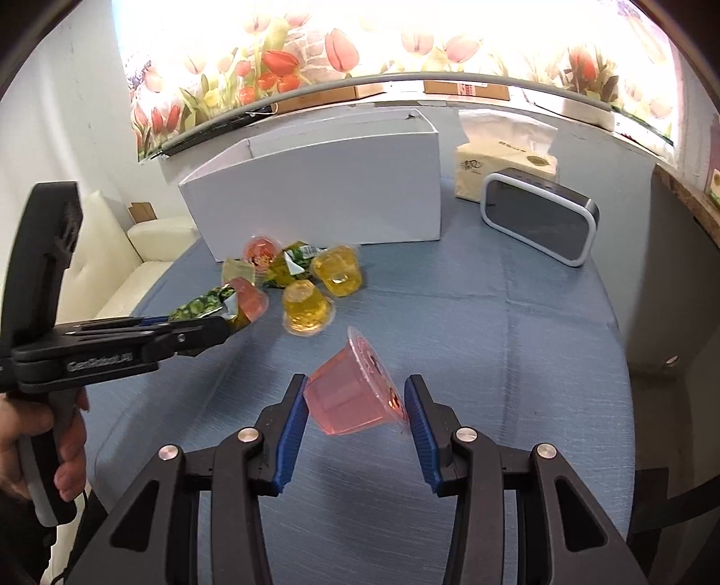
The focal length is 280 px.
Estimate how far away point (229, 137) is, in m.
0.574
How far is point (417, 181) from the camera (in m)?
0.238
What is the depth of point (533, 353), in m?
0.176
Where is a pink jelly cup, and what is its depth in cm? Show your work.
Location: (253, 301)
Edge pixels: (234, 278), (263, 314)
Apparent size = sqrt((263 - 234)**2 + (314 - 278)**2) = 46 px
Real size ~ 4.3 cm
Distance = focal length * real size / apparent size = 280 * 4.3 / 46 = 26.2 cm
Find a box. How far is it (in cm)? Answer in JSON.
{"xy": [353, 177], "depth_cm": 24.1}
